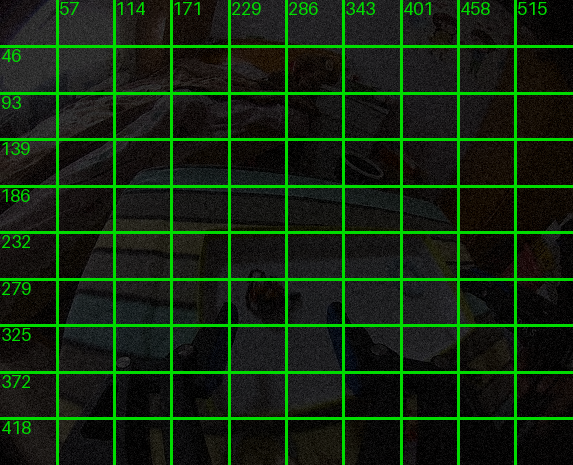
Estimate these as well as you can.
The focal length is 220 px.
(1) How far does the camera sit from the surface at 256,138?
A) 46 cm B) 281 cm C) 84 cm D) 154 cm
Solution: C) 84 cm
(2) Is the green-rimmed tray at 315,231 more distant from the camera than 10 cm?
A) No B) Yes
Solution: B) Yes
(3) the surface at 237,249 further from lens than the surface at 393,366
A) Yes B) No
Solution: A) Yes
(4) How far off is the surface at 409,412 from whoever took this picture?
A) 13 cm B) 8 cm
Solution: A) 13 cm
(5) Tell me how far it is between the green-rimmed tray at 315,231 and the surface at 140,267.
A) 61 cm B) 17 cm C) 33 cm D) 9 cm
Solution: B) 17 cm
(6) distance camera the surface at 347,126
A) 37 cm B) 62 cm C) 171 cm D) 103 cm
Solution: D) 103 cm
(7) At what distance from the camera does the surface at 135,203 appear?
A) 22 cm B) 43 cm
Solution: A) 22 cm
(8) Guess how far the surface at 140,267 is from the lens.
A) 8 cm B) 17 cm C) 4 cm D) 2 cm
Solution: B) 17 cm
